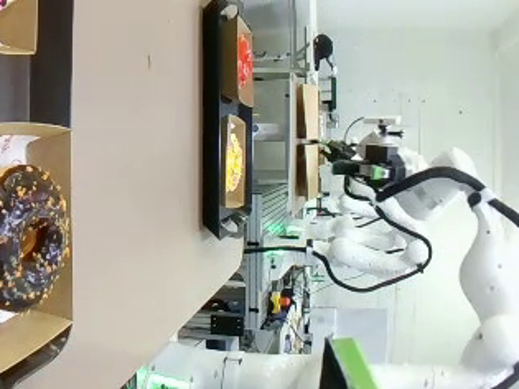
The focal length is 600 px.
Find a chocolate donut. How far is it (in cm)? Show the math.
Pixel: (18, 224)
Opposite edges: (17, 167), (17, 310)
Apparent span = 310 − 167 = 143 px
Actual span ≈ 8.9 cm
Distance = focal length × actual span / apparent span = 600 × 8.9 / 143 = 37.3 cm
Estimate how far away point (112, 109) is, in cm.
58.1
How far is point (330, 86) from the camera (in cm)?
443.5
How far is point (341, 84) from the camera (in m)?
4.56
